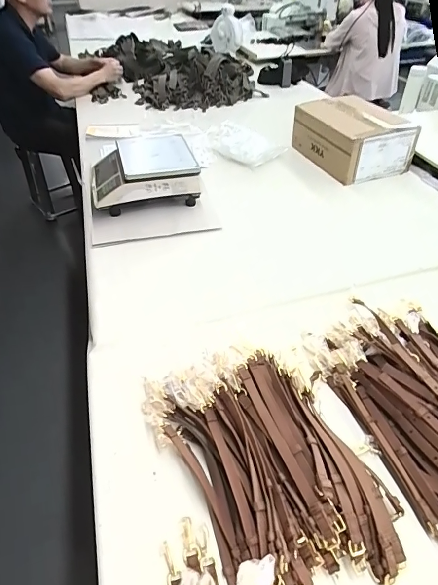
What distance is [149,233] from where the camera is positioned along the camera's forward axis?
104.9cm

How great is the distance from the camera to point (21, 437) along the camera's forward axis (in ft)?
5.57

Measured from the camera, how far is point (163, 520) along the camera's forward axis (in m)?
0.56

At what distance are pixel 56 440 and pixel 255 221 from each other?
1359mm

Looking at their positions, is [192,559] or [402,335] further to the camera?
[402,335]

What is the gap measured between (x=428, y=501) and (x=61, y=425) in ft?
5.20

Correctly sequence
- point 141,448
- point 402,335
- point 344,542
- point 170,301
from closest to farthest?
point 344,542 < point 141,448 < point 402,335 < point 170,301

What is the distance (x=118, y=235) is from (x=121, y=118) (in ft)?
3.65

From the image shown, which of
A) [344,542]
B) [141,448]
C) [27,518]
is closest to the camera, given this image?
[344,542]

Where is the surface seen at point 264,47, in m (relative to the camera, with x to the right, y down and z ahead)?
(0.292, -1.583, 2.493)

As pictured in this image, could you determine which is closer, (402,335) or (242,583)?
(242,583)

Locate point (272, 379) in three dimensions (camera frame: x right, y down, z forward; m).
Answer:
(0.096, 0.156, 0.688)

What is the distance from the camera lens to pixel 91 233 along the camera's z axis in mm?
1037

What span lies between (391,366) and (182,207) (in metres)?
0.73

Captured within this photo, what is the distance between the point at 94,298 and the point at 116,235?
0.20 metres

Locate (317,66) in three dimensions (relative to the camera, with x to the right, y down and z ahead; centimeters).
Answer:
(63.9, -146.2, 250.0)

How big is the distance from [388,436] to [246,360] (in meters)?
0.27

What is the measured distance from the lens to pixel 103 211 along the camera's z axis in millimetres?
1067

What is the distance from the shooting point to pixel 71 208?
7.704ft

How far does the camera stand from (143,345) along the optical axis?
82.3 centimetres

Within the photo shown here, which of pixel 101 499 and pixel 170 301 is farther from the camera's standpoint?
pixel 170 301

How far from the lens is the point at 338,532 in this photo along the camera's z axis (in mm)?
509

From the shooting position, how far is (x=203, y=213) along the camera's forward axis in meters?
1.11
